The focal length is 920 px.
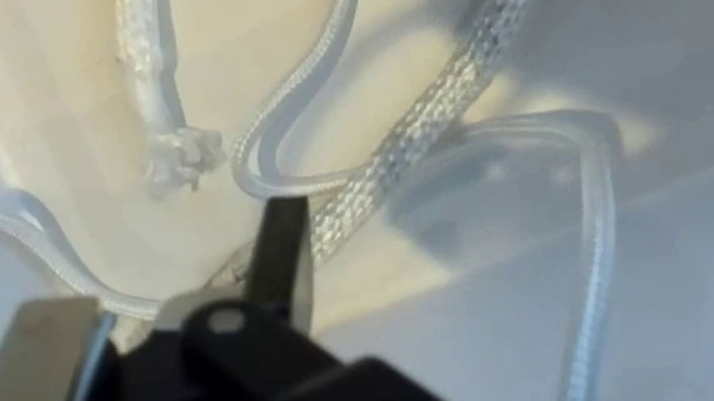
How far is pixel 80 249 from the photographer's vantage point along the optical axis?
13.82 inches

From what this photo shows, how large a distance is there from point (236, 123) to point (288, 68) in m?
0.028

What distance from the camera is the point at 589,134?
0.306 meters

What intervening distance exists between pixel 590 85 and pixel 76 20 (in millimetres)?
183

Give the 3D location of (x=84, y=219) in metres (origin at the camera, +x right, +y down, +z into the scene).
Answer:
(-0.101, 0.006, 0.348)

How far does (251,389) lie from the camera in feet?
0.334

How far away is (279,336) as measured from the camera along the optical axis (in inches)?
4.40

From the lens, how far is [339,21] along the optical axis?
31.2 cm

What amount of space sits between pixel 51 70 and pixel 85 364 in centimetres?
25.0

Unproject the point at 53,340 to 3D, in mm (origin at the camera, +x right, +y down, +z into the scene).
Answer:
(-36, 17, 114)

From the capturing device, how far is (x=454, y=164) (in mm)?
318

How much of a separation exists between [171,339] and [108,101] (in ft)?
0.754

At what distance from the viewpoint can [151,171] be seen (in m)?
0.338

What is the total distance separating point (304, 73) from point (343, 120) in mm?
21

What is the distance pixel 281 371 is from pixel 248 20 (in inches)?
9.10

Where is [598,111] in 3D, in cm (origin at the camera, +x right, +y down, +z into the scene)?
(8.1, -3.0, 30.4)

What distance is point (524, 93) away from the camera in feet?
1.007

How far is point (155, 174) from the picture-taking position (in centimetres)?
33.8
